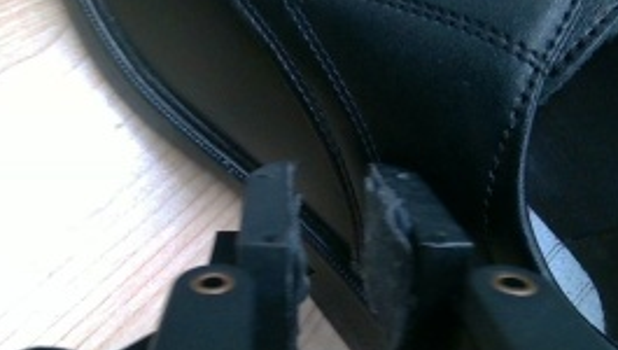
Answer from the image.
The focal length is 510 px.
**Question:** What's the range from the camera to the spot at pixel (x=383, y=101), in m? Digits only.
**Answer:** 0.097

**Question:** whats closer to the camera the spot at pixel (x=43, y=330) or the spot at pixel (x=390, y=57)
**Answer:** spot at pixel (x=390, y=57)

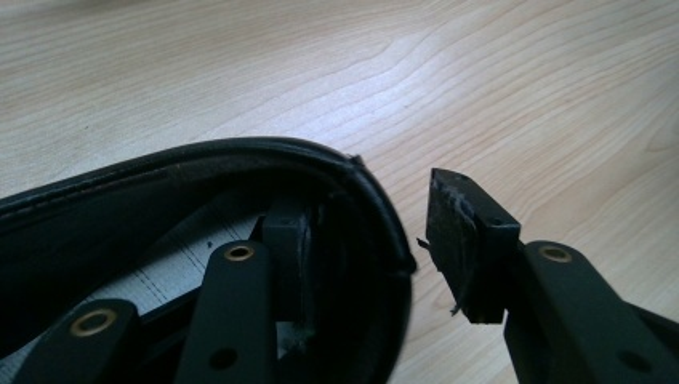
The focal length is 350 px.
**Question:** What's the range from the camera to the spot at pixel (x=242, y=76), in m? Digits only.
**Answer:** 0.163

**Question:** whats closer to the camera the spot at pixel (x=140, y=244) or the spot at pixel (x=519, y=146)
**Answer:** spot at pixel (x=140, y=244)

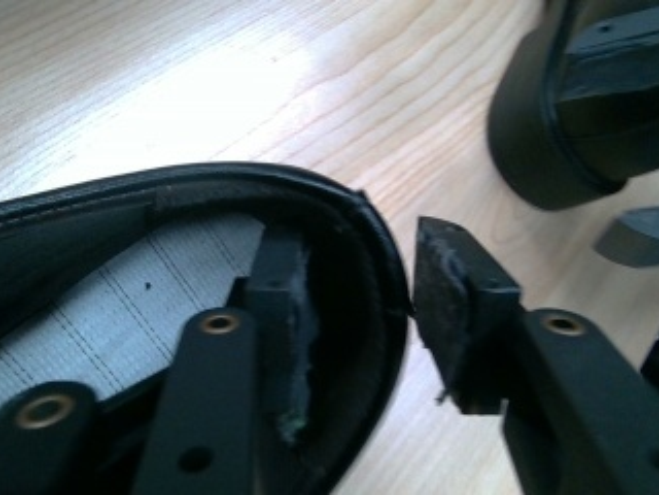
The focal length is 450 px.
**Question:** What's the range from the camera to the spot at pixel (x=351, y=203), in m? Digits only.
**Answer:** 0.102

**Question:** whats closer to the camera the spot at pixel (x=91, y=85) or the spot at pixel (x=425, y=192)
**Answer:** spot at pixel (x=91, y=85)

